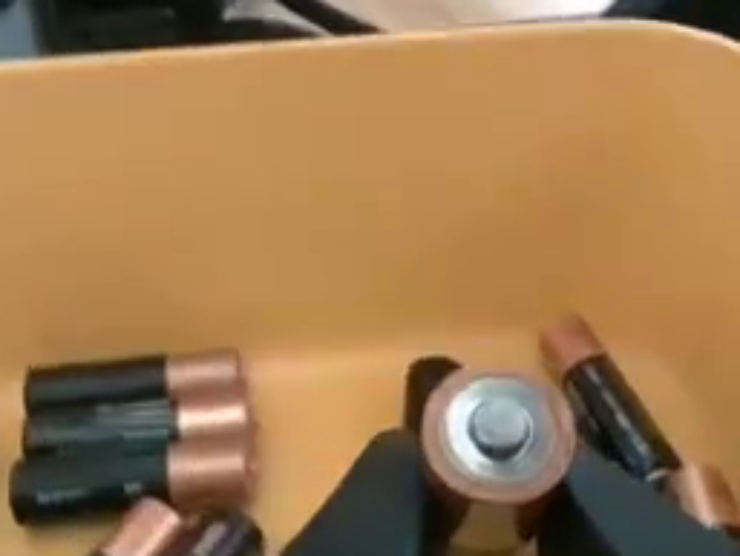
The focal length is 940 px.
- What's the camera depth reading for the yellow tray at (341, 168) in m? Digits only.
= 0.203
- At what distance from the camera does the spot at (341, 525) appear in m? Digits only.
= 0.080
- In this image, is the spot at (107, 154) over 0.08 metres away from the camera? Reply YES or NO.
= YES
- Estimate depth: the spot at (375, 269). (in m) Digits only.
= 0.218
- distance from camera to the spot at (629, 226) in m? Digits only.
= 0.210
